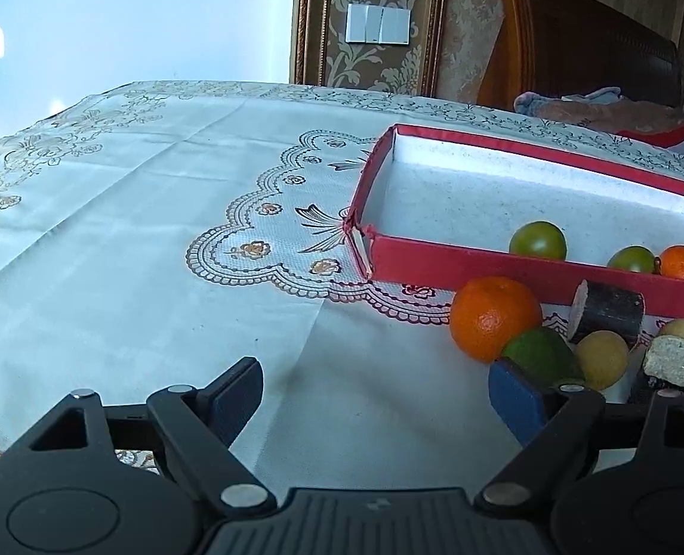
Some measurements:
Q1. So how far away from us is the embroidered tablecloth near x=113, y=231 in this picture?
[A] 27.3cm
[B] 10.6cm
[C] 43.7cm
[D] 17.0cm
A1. A

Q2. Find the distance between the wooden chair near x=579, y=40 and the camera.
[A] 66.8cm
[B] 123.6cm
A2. B

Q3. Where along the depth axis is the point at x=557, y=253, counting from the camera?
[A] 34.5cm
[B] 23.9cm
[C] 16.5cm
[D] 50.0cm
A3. B

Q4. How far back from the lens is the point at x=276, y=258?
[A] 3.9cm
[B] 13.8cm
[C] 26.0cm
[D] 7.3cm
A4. C

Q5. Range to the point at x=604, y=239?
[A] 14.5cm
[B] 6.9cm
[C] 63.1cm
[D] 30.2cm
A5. D

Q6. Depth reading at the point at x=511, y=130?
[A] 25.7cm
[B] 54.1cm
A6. B

